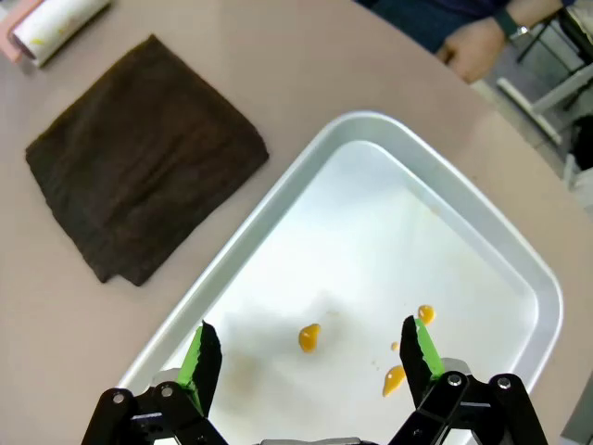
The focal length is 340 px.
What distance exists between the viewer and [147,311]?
0.761 feet

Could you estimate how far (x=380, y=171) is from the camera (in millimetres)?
273

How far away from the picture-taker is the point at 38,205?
0.231 m

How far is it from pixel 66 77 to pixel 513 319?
1.615 feet

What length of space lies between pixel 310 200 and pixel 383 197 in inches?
2.38

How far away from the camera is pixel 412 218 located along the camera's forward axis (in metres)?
0.271

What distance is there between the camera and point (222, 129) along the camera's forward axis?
254mm

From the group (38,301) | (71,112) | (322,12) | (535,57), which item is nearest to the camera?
(38,301)

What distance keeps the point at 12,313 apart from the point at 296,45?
35.5 centimetres

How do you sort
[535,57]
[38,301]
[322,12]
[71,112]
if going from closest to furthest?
1. [38,301]
2. [71,112]
3. [322,12]
4. [535,57]

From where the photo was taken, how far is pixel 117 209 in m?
0.231

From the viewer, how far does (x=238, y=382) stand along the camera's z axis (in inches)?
9.08

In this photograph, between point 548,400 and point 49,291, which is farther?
point 548,400

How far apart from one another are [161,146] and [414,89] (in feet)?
0.780

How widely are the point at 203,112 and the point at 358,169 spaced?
134mm

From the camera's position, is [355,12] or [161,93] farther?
[355,12]

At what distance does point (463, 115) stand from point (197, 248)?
281 mm

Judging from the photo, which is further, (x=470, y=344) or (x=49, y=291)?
(x=470, y=344)

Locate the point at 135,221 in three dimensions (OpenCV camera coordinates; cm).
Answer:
(-11.9, -0.7, 23.2)

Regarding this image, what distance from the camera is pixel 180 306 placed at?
20.9 centimetres

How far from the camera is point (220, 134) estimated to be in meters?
0.253

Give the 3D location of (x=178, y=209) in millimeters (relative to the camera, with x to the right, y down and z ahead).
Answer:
(-87, -15, 241)

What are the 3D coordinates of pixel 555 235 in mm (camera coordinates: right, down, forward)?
(285, 6, 296)
